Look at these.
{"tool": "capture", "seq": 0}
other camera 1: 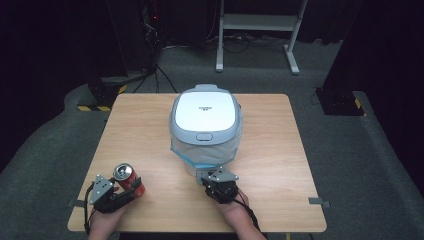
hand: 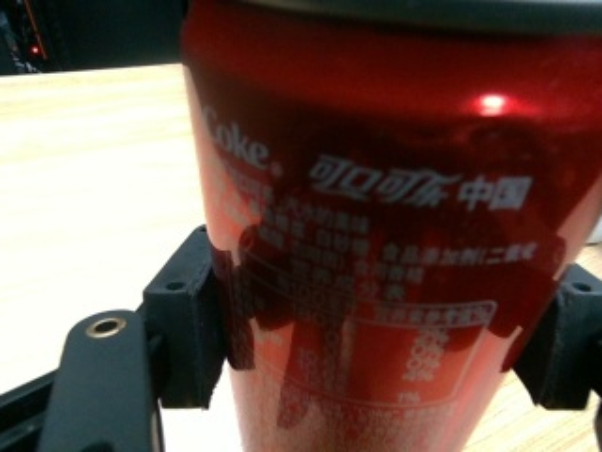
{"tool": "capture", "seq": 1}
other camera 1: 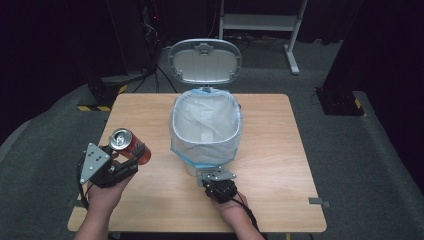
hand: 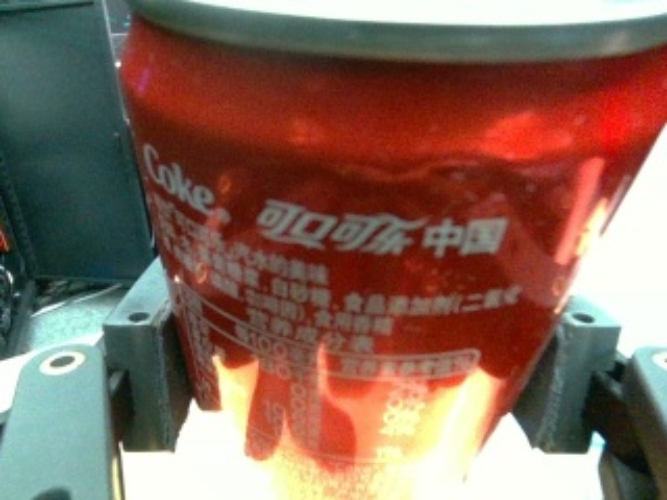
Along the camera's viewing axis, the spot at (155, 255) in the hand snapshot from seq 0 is 22.1 cm out.
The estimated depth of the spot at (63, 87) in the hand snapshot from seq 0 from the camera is 40.7 cm.
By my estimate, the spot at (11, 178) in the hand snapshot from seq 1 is 154.5 cm from the camera.
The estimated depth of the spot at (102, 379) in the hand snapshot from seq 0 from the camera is 5.7 cm.
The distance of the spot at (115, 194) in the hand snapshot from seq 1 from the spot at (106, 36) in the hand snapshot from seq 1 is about 52.3 cm.
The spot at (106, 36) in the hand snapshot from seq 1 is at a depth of 130.2 cm.
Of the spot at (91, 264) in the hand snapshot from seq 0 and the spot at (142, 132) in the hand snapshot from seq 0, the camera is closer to the spot at (91, 264) in the hand snapshot from seq 0.
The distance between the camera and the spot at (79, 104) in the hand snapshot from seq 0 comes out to 37.6 cm.
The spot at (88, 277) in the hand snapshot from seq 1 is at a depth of 172.5 cm.
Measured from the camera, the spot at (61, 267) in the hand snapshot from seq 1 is 171.2 cm away.
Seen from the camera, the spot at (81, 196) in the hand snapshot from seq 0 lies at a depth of 26.1 cm.
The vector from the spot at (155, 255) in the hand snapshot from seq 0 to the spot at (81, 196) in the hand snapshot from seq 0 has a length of 8.0 cm.
